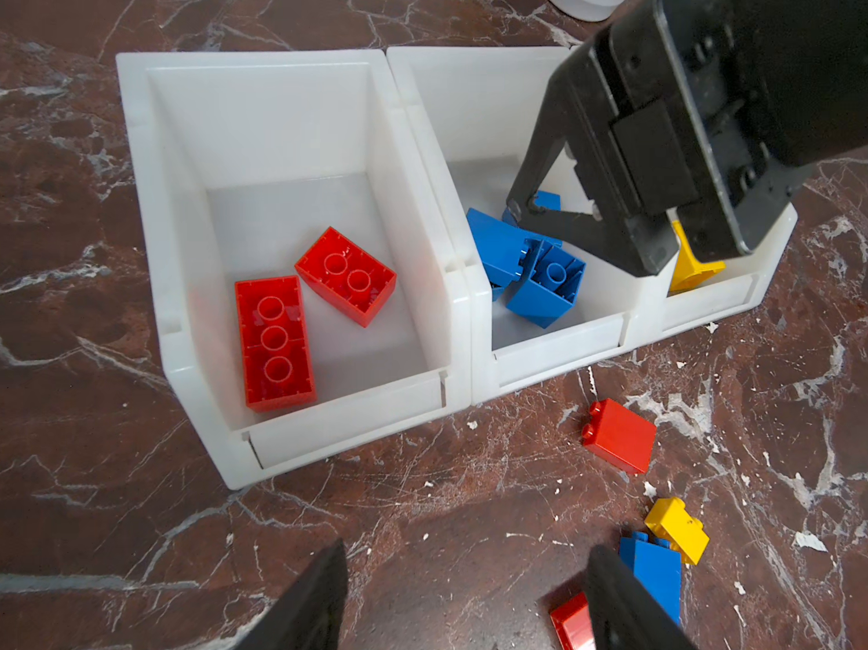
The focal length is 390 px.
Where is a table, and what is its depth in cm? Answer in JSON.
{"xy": [63, 360], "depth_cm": 19.9}
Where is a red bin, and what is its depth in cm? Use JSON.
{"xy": [284, 120], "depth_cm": 21.6}
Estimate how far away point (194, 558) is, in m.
0.189
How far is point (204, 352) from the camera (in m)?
0.155
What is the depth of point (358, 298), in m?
0.230
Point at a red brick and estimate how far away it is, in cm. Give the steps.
Pixel: (619, 436)
Edges: (589, 420), (651, 453)
Apparent size = √((651 − 589)² + (453 − 420)²) = 70 px
Real size ≈ 4.4 cm
Depth = focal length × real size / apparent size = 390 × 4.4 / 70 = 24.5 cm
